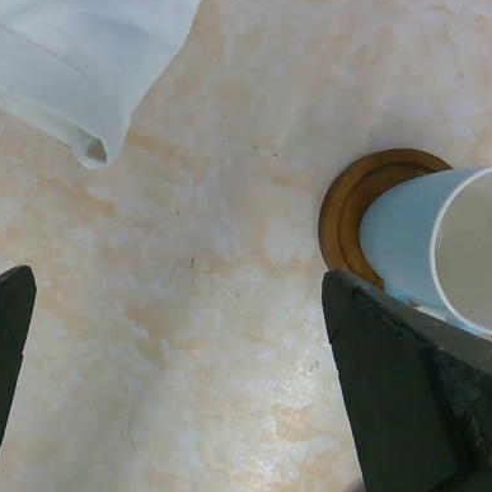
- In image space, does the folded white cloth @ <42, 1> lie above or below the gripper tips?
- above
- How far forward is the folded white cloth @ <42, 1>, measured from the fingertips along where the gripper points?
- ~20.8cm
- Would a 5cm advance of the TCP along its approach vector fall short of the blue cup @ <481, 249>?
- yep
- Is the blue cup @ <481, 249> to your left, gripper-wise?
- nope
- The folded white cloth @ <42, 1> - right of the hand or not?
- nope
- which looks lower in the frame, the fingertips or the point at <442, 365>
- the point at <442, 365>
